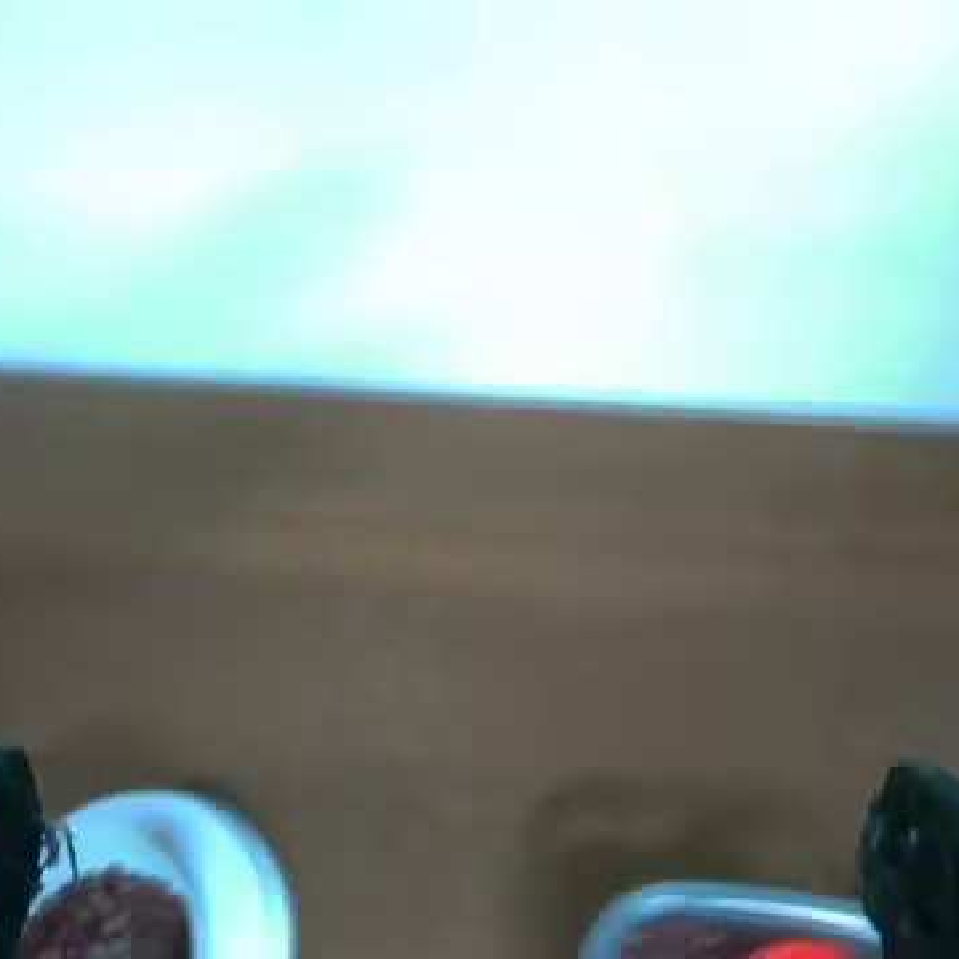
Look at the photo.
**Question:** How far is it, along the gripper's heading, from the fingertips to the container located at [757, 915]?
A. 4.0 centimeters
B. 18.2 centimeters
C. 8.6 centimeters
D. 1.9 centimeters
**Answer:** B

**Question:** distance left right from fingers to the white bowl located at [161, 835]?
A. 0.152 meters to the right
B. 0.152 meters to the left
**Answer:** B

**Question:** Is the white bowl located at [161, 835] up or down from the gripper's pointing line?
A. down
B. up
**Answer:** A

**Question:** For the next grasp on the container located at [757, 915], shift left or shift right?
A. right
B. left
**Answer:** A

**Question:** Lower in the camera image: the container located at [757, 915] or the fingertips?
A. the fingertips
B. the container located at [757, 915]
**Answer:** B

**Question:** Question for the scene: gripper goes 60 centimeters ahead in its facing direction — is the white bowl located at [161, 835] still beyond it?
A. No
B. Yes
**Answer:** A

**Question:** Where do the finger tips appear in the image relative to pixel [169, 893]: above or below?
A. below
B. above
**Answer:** B

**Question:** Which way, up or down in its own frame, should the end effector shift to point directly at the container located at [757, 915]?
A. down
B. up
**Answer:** A

